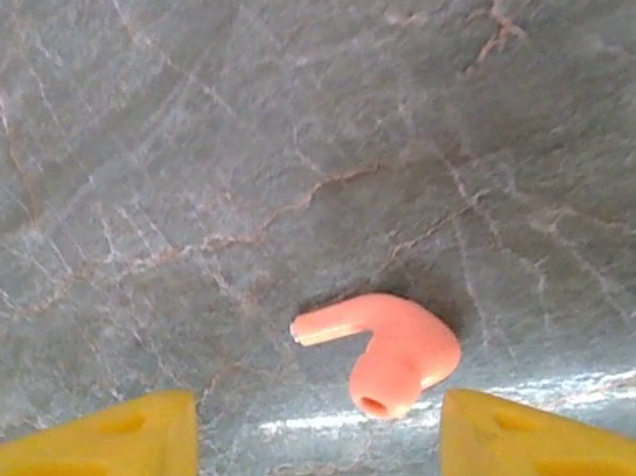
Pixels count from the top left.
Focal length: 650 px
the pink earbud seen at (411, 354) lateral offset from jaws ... Right: 1.7 cm.
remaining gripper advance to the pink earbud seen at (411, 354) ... 2.3 cm.
